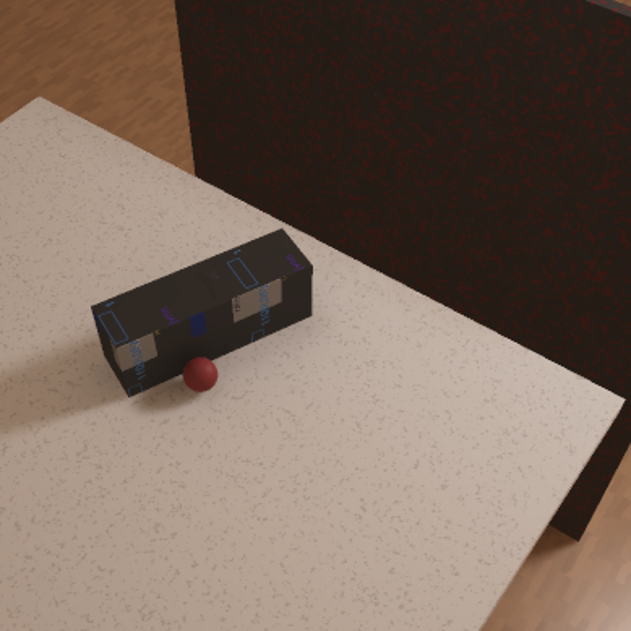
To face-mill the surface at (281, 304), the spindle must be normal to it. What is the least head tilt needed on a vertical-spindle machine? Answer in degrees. 90
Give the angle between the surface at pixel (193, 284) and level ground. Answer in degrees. 0
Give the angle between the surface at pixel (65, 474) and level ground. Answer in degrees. 0
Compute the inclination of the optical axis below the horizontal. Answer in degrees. 49
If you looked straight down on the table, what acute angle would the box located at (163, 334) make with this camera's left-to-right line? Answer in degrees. 31
